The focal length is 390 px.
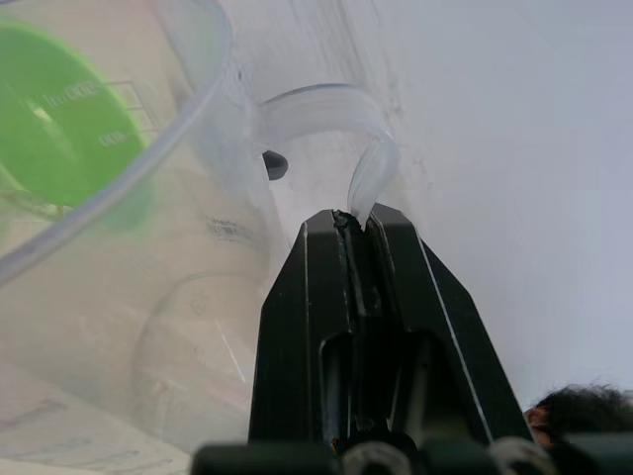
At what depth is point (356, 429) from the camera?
0.202 ft

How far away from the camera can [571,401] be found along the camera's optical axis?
5.7 centimetres

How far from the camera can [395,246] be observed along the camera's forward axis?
0.220ft

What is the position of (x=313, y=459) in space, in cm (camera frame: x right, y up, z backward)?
(0.0, -3.1, -5.3)

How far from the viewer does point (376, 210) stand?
77 mm

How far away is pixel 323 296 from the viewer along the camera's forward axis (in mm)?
61

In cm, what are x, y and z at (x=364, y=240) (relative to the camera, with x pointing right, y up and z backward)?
(0.9, -0.1, -7.3)

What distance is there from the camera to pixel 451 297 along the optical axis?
0.203 feet

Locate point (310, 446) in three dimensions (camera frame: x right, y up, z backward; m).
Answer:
(-0.001, -0.030, -0.054)

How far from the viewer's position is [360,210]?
0.08 metres

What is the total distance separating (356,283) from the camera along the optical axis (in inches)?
2.53

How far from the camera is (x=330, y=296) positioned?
6.1cm
